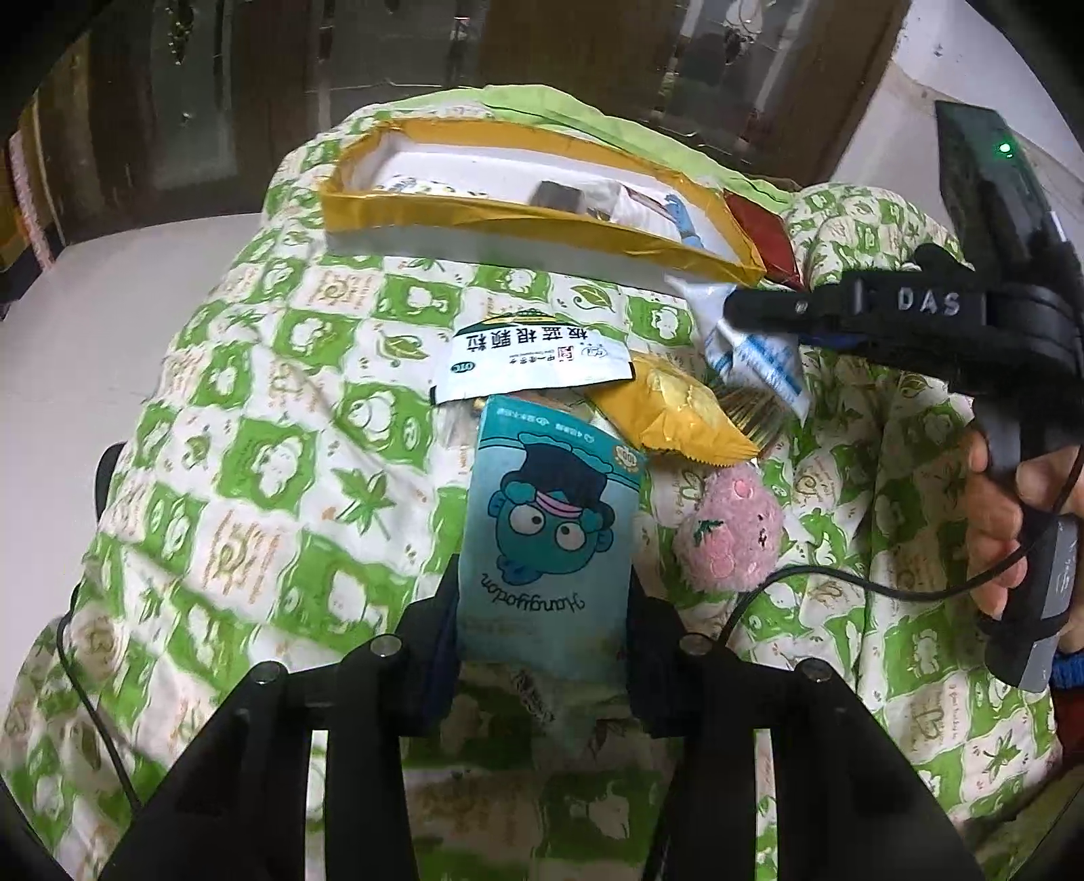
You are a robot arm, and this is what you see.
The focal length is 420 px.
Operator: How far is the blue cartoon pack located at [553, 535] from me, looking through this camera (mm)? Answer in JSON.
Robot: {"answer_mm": 98}
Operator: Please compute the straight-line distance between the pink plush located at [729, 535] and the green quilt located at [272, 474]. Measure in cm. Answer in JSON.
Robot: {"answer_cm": 18}
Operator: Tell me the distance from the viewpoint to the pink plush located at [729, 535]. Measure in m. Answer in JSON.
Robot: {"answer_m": 0.15}
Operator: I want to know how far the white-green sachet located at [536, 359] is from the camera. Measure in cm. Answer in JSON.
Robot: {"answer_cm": 17}
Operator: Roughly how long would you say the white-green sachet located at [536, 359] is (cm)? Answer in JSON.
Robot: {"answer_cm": 8}
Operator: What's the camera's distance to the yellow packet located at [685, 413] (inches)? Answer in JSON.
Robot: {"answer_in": 6}
